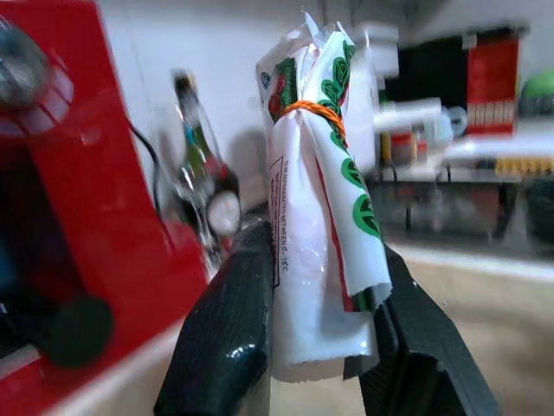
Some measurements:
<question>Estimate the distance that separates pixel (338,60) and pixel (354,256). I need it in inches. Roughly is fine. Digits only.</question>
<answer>3</answer>
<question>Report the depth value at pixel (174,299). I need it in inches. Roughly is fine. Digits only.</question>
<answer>12</answer>
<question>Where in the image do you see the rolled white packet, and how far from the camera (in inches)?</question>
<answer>(325,217), 3 in</answer>
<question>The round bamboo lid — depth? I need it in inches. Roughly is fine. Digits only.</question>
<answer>round bamboo lid not visible</answer>
